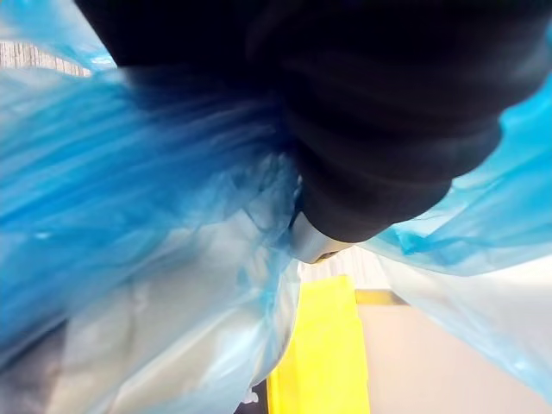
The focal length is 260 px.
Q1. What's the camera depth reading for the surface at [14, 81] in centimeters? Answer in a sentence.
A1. The surface at [14, 81] has a depth from the camera of 17.4 centimetres.

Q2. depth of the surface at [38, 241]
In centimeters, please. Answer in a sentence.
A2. Measured from the camera, the surface at [38, 241] is 12.8 centimetres away.

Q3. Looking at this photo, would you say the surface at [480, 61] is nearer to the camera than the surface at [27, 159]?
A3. yes

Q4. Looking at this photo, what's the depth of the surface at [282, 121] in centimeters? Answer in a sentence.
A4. From the viewpoint of this photo, the surface at [282, 121] is 10.3 centimetres away.

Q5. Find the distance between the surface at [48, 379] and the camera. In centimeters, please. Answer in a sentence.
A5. The surface at [48, 379] sits 10.5 centimetres from the camera.

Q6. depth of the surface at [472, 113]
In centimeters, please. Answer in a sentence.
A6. In this image, the depth of the surface at [472, 113] is roughly 7.7 centimetres.

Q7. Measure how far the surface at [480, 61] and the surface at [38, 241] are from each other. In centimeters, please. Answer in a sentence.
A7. The actual distance between the surface at [480, 61] and the surface at [38, 241] is close to 18.7 centimetres.

